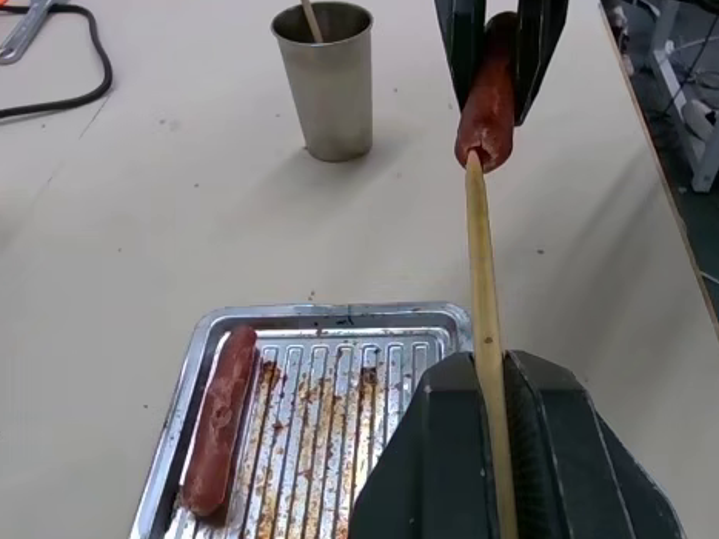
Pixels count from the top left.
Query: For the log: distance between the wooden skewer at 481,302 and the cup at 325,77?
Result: The distance of the wooden skewer at 481,302 from the cup at 325,77 is about 33.1 cm.
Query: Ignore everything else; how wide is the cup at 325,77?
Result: The estimated width of the cup at 325,77 is 5.3 cm.
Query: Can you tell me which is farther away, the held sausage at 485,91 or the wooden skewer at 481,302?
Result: Of the held sausage at 485,91 and the wooden skewer at 481,302, the one with the larger depth is the held sausage.
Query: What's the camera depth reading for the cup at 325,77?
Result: The depth at the cup at 325,77 is 38.1 cm.
